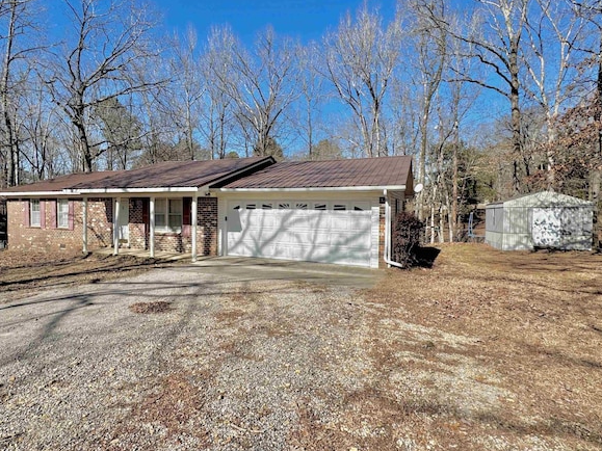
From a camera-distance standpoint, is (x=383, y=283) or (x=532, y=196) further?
(x=532, y=196)

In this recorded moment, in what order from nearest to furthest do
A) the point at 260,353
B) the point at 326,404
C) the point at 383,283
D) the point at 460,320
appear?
the point at 326,404, the point at 260,353, the point at 460,320, the point at 383,283

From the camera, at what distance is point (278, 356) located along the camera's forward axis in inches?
156

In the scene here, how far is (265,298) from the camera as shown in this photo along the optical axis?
21.3 ft

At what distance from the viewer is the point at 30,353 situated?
12.8 feet

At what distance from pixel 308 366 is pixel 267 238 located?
7344 mm

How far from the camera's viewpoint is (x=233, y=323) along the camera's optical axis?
5.08 meters

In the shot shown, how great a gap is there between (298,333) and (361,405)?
6.01ft

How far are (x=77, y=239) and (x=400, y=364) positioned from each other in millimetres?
13980

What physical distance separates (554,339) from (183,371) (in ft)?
15.8

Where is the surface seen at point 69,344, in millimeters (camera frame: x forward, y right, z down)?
(4222, -2911, 1491)

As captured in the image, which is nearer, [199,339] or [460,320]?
[199,339]

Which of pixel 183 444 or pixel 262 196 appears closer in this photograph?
pixel 183 444

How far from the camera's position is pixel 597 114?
9.99m

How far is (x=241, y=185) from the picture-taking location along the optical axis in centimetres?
1069

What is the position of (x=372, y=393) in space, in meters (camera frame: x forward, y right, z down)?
(3.21, 0.66, 1.54)

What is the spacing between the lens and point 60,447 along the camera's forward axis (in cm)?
240

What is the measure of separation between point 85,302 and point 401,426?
576 centimetres

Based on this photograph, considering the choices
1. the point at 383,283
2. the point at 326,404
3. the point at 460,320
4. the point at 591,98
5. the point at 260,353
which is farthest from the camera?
the point at 591,98

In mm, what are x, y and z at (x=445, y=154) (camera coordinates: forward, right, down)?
(27513, 11397, -5652)

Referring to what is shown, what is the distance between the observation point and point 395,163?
1151 centimetres

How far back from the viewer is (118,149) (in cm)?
2381

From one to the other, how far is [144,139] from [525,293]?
2439cm
